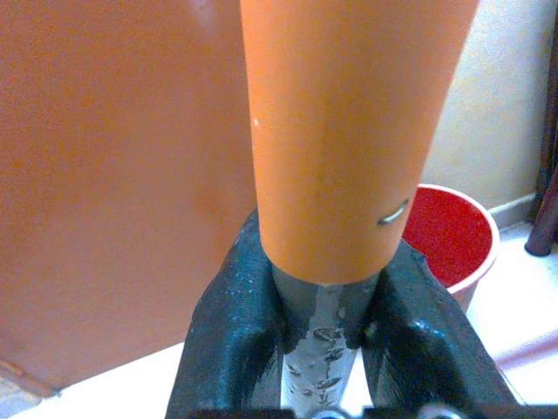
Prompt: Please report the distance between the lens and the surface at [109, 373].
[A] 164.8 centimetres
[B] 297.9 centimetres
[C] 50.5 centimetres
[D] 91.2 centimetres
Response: [D]

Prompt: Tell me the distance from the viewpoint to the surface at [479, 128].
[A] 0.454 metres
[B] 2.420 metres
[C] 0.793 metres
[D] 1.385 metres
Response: [C]

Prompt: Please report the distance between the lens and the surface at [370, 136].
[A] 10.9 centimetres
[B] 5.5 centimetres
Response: [B]

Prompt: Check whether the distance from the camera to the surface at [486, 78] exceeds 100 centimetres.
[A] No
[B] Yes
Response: [A]

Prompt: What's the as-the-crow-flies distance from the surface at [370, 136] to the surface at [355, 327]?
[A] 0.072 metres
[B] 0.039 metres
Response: [B]

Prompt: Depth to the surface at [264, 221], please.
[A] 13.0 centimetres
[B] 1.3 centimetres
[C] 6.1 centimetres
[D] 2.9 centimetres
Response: [C]

